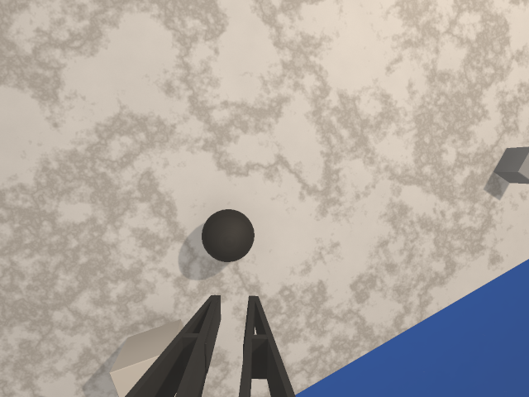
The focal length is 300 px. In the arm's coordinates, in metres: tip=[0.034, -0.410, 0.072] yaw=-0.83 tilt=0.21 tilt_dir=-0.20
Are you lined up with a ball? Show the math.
Ball: pixel (227, 235)
Where the gripper would land: (224, 230)
Offset right in the image ≈ 0.002 m
Offset up in the image ≈ -0.003 m
Image right, in the arm's axes = (cos(yaw), sin(yaw)) = (cos(-0.83), sin(-0.83)) = (0.675, -0.738)
Image up, in the arm's axes = (-sin(yaw), cos(yaw)) = (0.738, 0.675)
Move = offset right * image right + offset up * image up = 0.002 * (0.675, -0.738) + (-0.003) * (0.738, 0.675) = (-0.001, -0.004) m
Target = tip + move = (0.034, -0.410) + (-0.001, -0.004) = (0.033, -0.414) m
Distance to move = sqrt((-0.001)^2 + (-0.004)^2) = 0.004 m
Lined up (within 0.02 m)? 0.004 < 0.02, so yes
